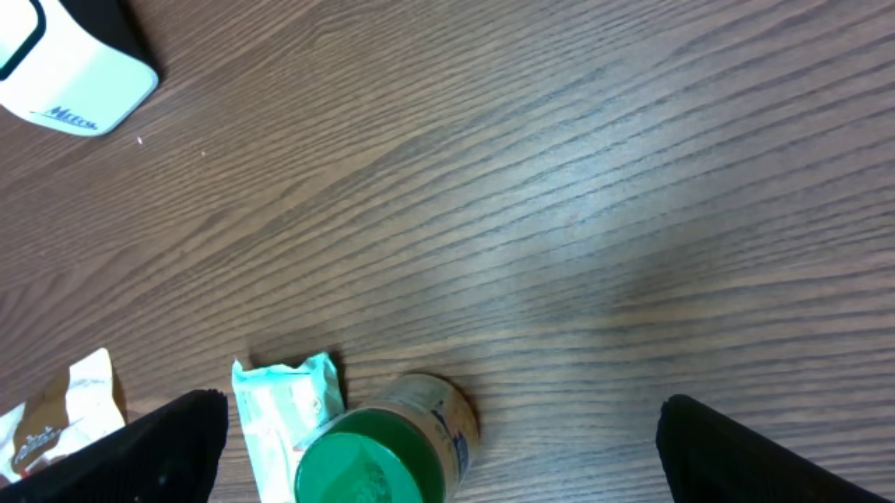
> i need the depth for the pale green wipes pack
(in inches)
The depth is 10.7 in.
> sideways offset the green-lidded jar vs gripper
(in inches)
Roughly 0.8 in to the left for the green-lidded jar.
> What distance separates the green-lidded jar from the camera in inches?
Roughly 7.3 in.
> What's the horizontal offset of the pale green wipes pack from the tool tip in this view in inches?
For the pale green wipes pack: 3.7 in to the left.
